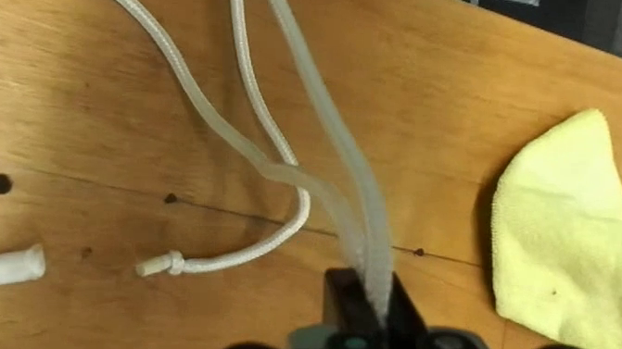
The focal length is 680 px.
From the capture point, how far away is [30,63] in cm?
30.1

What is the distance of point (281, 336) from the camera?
1.143 ft

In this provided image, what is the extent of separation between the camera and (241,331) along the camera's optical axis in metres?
0.34

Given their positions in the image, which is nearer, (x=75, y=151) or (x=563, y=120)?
(x=75, y=151)

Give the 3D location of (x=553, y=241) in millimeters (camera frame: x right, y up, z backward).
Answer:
(123, -35, -361)

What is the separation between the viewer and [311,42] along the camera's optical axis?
355 mm

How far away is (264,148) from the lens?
345 millimetres

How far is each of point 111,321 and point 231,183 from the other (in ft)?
0.29

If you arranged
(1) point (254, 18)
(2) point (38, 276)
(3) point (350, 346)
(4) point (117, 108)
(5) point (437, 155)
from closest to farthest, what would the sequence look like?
(3) point (350, 346)
(2) point (38, 276)
(4) point (117, 108)
(1) point (254, 18)
(5) point (437, 155)

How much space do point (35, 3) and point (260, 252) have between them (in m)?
0.16

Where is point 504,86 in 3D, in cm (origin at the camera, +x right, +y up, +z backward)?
(10.8, 4.9, -40.1)

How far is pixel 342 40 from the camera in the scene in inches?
14.29

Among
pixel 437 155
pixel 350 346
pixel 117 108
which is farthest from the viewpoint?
pixel 437 155

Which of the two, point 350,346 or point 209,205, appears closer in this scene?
point 350,346

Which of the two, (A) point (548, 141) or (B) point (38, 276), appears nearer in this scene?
(B) point (38, 276)

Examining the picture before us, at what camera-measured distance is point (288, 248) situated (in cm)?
35.1

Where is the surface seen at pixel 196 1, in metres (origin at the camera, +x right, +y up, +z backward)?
(-0.056, 0.084, -0.333)

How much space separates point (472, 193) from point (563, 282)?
0.222 feet

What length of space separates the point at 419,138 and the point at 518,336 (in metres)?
0.14

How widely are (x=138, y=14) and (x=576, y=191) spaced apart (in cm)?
25.4

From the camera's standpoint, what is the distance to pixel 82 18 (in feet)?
1.02

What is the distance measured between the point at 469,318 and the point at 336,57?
16.7cm

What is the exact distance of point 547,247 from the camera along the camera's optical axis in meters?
0.36
